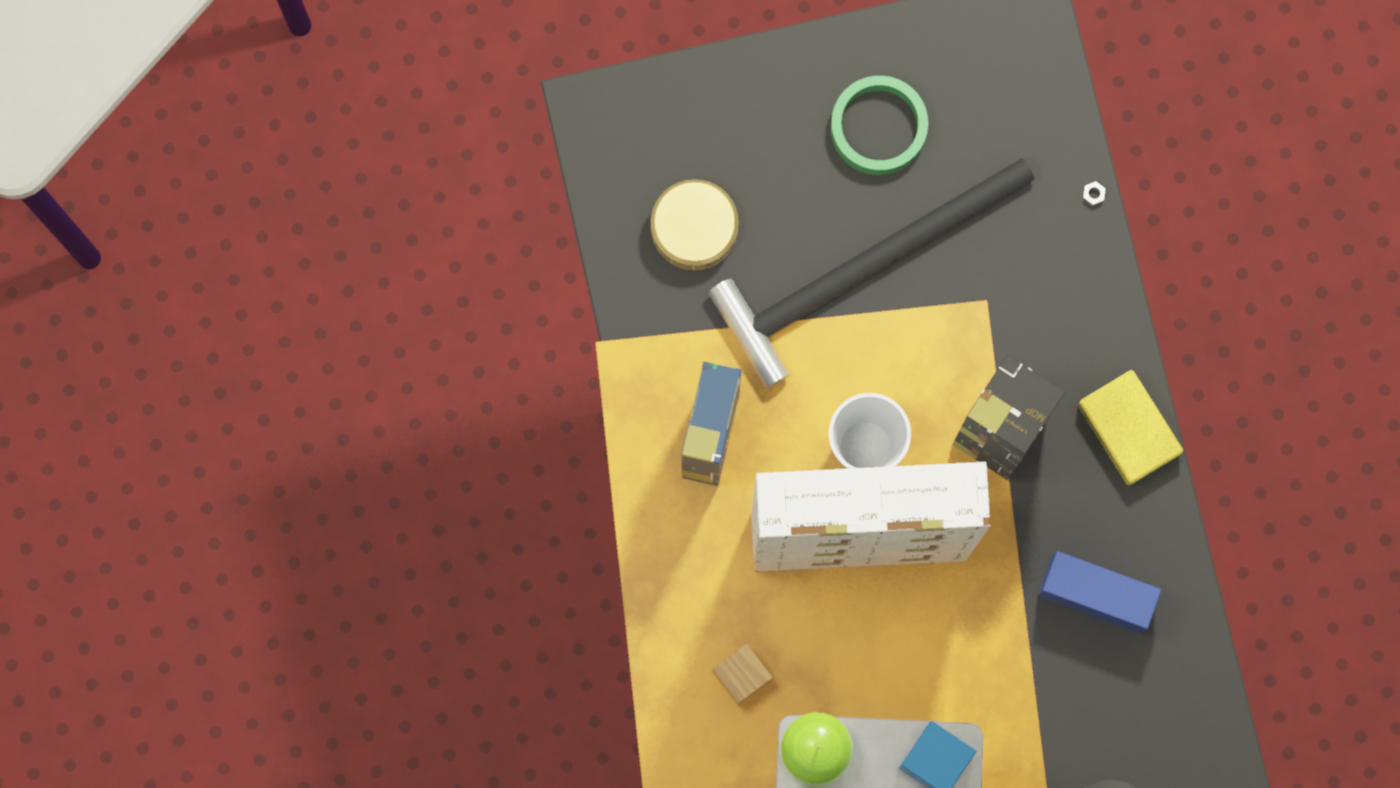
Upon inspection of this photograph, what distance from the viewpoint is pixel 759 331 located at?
351.3cm

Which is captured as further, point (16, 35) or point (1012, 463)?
point (16, 35)

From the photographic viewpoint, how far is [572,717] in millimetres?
4279

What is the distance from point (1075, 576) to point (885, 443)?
0.750 feet

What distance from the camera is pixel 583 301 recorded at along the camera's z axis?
14.284ft

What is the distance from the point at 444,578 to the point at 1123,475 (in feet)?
3.555

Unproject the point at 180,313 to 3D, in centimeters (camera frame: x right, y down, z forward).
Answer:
(-62.3, -9.7, 435.1)

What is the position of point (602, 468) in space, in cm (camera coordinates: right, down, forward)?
(-11.6, 8.9, 432.3)

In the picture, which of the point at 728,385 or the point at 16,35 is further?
the point at 16,35

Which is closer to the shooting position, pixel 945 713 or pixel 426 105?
pixel 945 713

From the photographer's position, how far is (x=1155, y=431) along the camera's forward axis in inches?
137.55

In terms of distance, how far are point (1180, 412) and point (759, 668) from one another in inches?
41.53

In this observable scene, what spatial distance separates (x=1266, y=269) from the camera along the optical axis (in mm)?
4361

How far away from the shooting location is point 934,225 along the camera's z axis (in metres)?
3.528

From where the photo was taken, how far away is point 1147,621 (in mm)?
3439

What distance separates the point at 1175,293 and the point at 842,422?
0.993 m

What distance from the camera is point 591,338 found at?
171.14 inches
